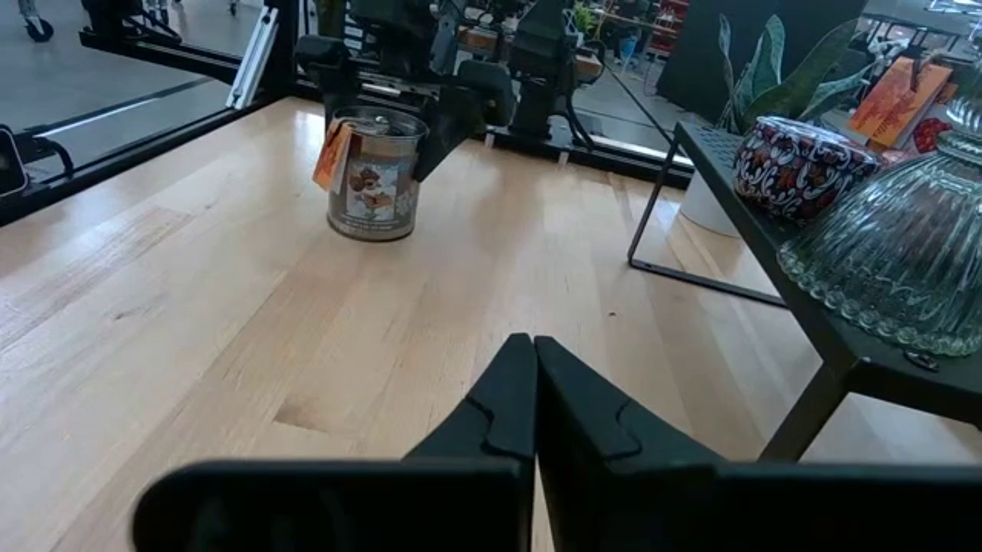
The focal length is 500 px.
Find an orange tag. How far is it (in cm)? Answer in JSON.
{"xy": [329, 169], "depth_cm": 38.2}
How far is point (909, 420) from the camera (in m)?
0.366
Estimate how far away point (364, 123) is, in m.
0.373
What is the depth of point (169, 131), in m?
0.481
